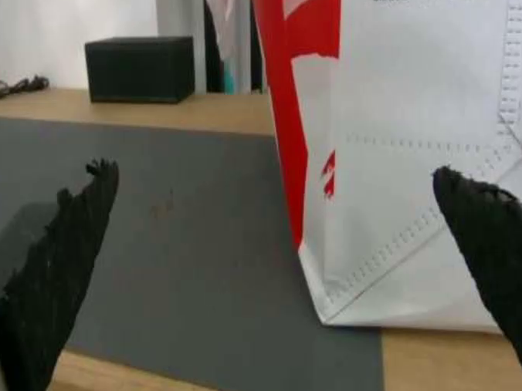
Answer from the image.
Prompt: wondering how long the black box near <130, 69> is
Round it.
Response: 9 inches

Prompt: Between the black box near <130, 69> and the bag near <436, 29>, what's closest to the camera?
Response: the bag

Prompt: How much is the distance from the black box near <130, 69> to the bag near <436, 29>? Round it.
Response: 27 inches

